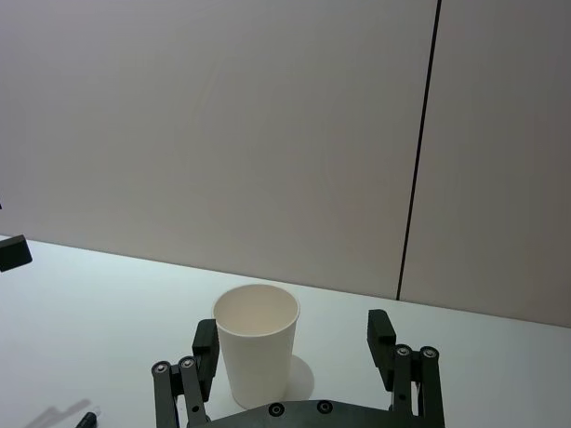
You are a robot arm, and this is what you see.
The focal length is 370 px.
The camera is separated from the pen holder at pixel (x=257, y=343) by 33 cm.
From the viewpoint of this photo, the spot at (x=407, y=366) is 13 cm away.
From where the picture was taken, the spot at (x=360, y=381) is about 42 cm away.
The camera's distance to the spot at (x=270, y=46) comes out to 46 cm.
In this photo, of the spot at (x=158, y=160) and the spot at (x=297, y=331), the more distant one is the spot at (x=158, y=160).
